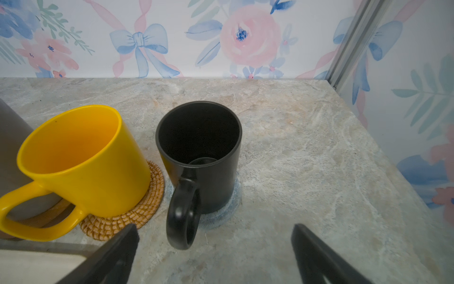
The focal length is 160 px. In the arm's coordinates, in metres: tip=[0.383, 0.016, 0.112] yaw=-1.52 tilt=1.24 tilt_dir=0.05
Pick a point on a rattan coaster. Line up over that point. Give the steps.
Rattan coaster: at (137, 211)
Where the gripper would land: (214, 265)
Gap right in the picture ≈ -0.094 m
Gap up in the picture ≈ 0.052 m
Picture right, in the arm's axes = (cos(yaw), sin(yaw)) = (cos(-1.52), sin(-1.52)) = (0.051, -0.999)
Picture up, in the arm's axes = (-sin(yaw), cos(yaw)) = (0.999, 0.051)
Move = gap right × picture right + gap up × picture up = -0.094 × (0.051, -0.999) + 0.052 × (0.999, 0.051) = (0.047, 0.097) m
Target = tip + move = (0.383, 0.016) + (0.047, 0.097) = (0.430, 0.113) m
Distance to move = √(0.047² + 0.097²) = 0.108 m
Lined up before moving (within 0.02 m)? 0.108 ≥ 0.02, so no
